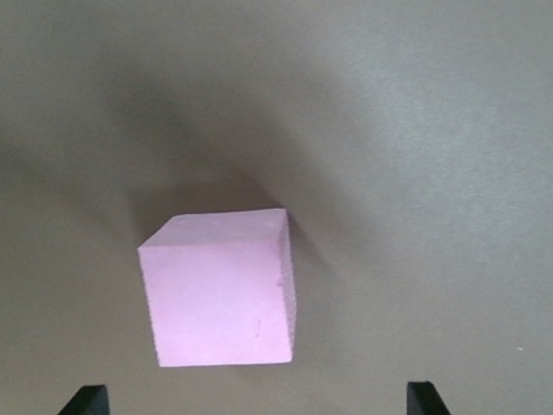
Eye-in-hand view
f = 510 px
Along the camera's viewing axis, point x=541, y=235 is 26.3 cm out.
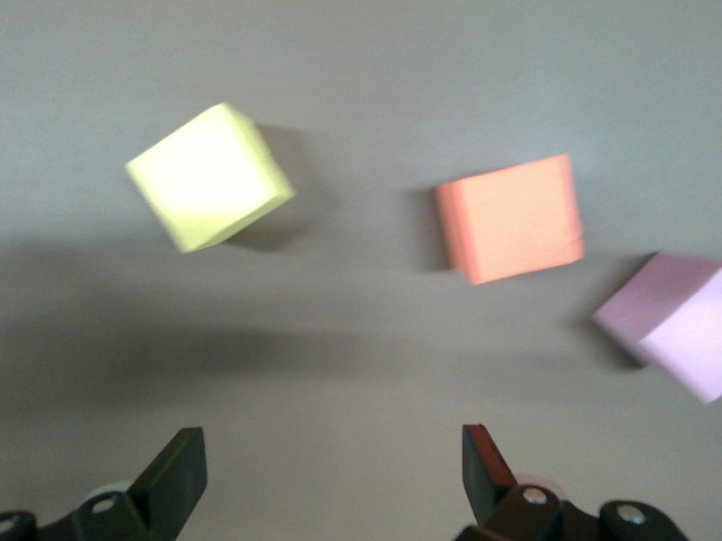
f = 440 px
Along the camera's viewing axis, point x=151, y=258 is 30.8 cm out.
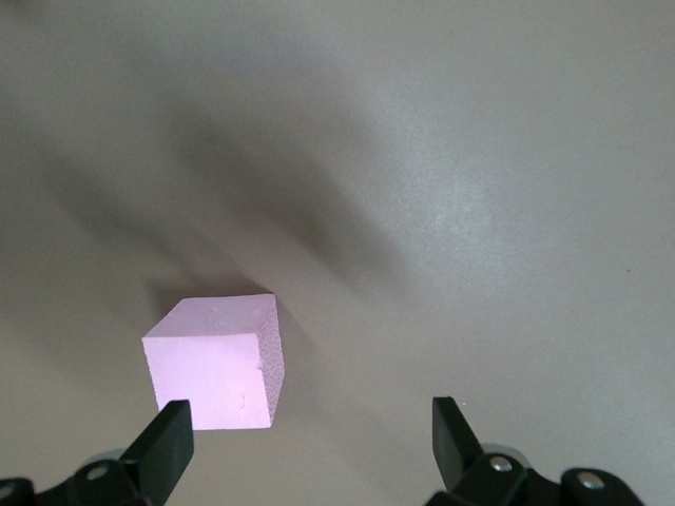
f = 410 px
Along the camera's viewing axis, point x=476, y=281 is 26.4 cm out.
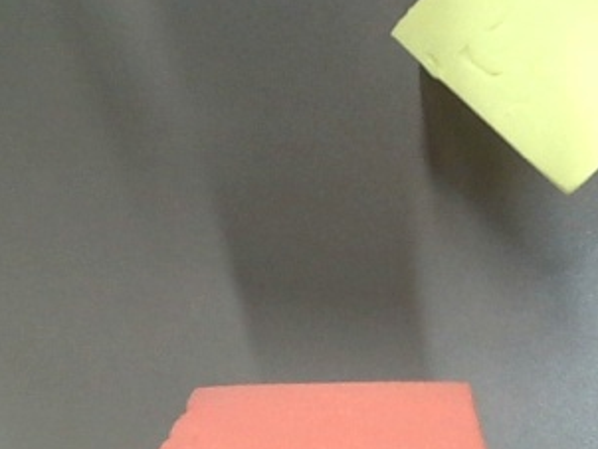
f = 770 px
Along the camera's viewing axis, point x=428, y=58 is 19.5 cm out.
